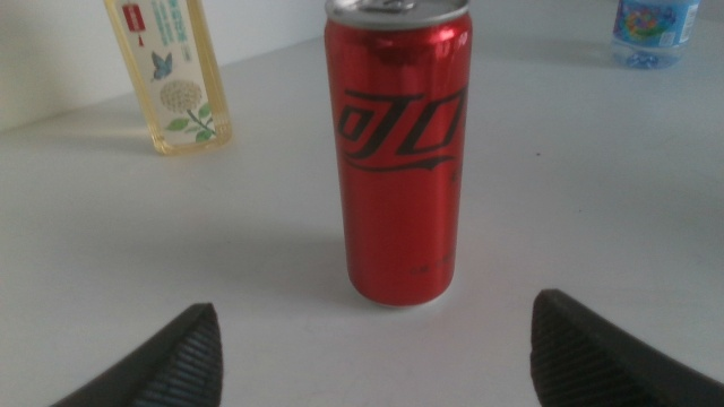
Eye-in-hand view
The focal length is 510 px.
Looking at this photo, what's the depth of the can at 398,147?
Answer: It's about 0.200 meters away.
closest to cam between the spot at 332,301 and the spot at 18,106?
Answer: The spot at 332,301 is in front.
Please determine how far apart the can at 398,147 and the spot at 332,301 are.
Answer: Looks like 0.103 meters.
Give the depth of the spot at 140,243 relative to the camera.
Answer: Its depth is about 0.314 meters.
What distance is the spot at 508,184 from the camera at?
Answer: Looks like 0.340 meters.
